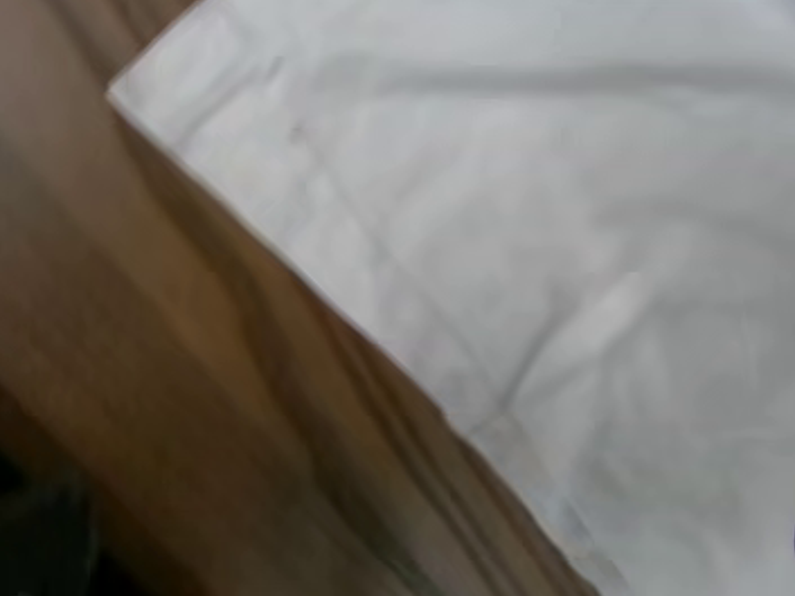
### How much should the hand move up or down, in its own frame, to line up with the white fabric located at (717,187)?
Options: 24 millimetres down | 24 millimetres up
24 millimetres down

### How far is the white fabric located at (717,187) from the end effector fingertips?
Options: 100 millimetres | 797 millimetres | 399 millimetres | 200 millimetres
200 millimetres

